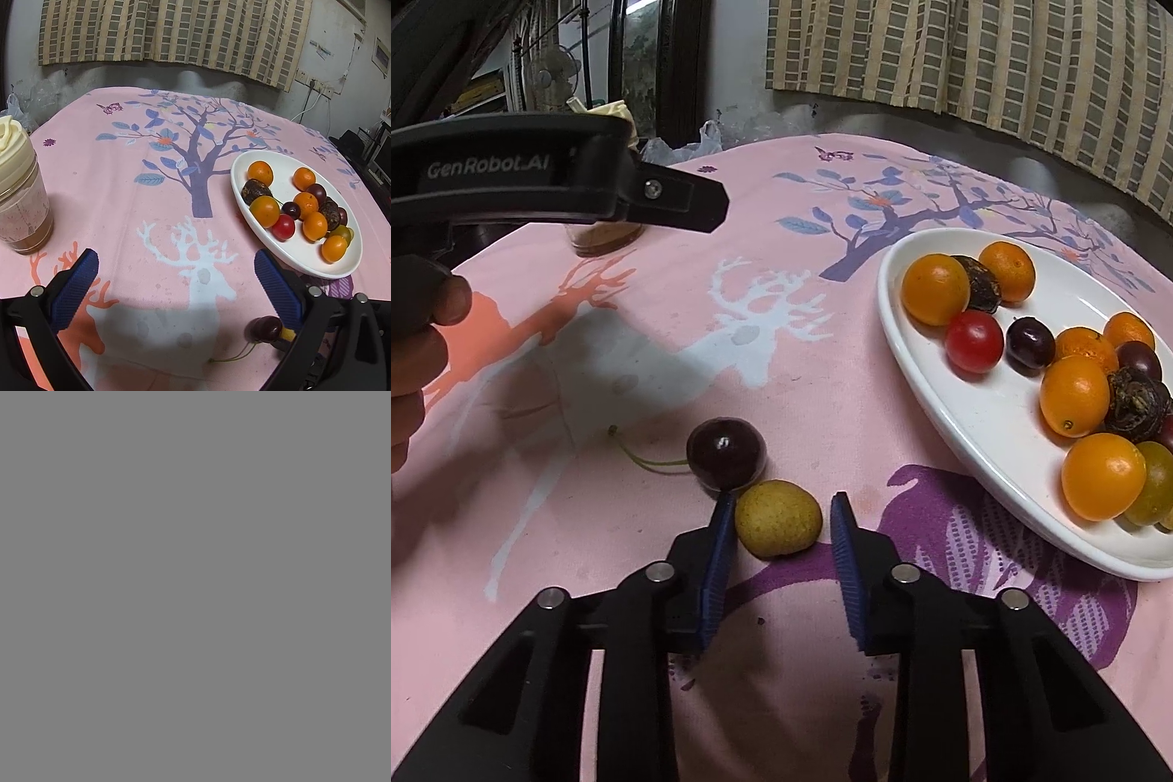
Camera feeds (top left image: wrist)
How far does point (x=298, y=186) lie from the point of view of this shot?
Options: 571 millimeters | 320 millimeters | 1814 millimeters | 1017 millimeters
320 millimeters
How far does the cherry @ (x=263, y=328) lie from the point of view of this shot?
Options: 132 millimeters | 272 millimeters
132 millimeters
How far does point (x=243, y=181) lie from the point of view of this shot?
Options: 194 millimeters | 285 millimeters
285 millimeters
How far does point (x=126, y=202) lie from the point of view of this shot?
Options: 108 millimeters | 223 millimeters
223 millimeters
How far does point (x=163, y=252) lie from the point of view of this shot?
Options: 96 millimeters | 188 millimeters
188 millimeters
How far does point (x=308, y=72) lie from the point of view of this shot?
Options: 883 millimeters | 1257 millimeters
883 millimeters
